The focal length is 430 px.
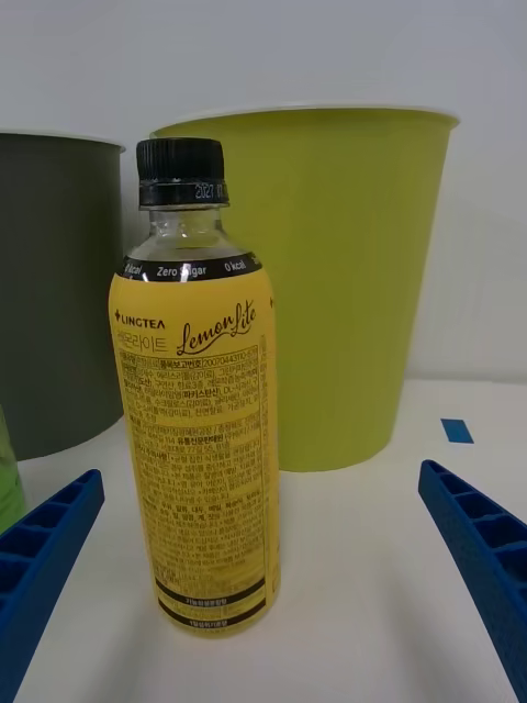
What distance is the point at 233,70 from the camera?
1.255 feet

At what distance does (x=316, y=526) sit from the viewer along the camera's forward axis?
0.26 m

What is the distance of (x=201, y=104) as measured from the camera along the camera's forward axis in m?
0.40

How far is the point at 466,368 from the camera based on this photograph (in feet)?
1.45

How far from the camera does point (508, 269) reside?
404 mm

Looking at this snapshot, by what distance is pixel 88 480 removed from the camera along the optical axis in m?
0.14

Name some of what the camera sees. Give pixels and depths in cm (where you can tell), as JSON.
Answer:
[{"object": "yellow-labelled bottle", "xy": [198, 395], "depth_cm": 14.9}, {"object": "green-labelled bottle", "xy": [8, 483]}, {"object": "light green bin", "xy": [331, 287], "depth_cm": 25.5}, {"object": "gray bin", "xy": [56, 298], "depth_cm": 30.1}]

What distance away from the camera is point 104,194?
31.6cm

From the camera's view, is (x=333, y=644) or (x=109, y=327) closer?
(x=333, y=644)

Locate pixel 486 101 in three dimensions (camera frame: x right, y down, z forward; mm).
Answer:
(190, -213, 361)

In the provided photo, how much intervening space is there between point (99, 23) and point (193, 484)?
428mm

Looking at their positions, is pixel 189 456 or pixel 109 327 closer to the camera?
pixel 189 456

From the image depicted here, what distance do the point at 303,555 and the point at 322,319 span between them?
136 millimetres

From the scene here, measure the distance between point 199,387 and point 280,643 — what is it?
131 mm

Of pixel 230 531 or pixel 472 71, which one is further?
pixel 472 71

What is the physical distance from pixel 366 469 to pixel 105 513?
18.0 cm

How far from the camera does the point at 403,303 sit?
0.926 feet

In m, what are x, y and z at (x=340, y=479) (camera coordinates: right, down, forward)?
(0.055, 0.089, 0.301)
